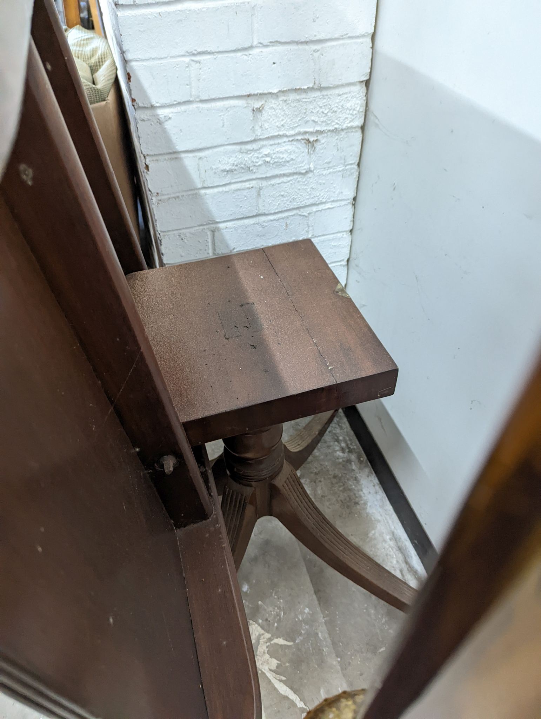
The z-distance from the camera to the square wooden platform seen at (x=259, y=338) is 0.812 metres.
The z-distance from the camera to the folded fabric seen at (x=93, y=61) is 1.295 metres.
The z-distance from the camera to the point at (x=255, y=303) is 0.859 metres.
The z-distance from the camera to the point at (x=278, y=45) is 0.997 metres.
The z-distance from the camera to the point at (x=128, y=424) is 0.613 metres.
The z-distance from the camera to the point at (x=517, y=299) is 0.837 metres.
